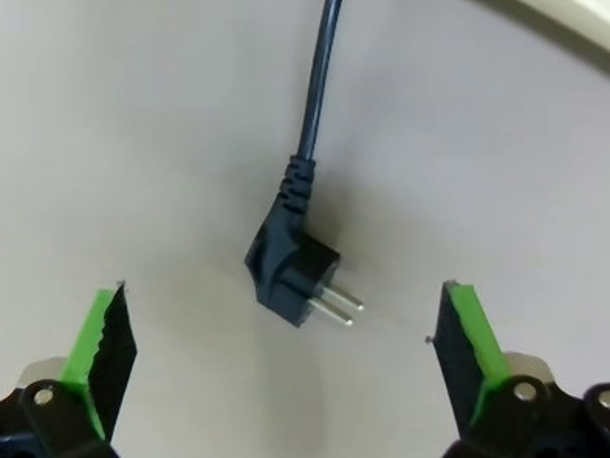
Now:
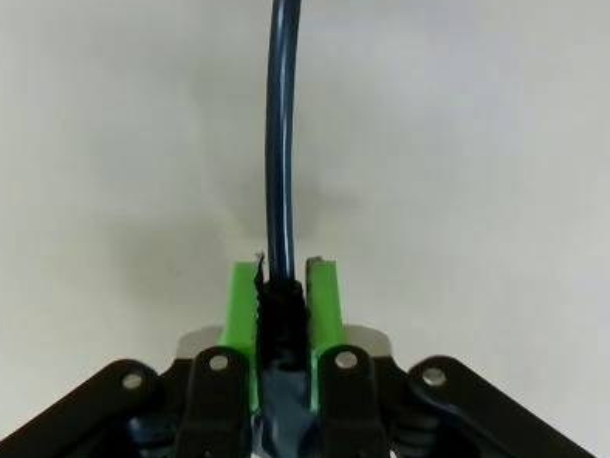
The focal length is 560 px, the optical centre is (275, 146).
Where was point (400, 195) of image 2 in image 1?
[401, 259]
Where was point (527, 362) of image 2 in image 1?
hidden
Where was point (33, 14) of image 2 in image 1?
[121, 76]
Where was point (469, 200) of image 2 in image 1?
[460, 269]
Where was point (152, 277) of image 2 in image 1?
[187, 305]
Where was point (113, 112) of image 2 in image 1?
[176, 163]
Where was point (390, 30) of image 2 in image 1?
[405, 122]
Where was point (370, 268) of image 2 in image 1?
[371, 319]
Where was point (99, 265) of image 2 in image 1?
[144, 289]
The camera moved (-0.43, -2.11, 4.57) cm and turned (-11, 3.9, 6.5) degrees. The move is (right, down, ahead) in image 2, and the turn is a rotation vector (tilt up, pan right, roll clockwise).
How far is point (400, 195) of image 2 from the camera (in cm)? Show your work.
Same point in image 1: (401, 259)
Lens distortion: small
Without the rotation = (401, 259) rotated by (11, -3.9, -6.5) degrees = (365, 137)
Disparity in y = 137 - 195 = -58 px
Pixels from centre = 137 - 146 = -9 px
Depth = (focal length × move down - pixels from centre × move ahead) / disparity = (560 × (-2.11) - (-9) × 4.57) / (-58) = (-1181.6 - (-41.13)) / (-58) = -1140.47 / (-58) = 19.7 cm
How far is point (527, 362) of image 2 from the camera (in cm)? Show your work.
Same point in image 1: hidden, so can't triangulate
Depth ≈ 22.3 cm
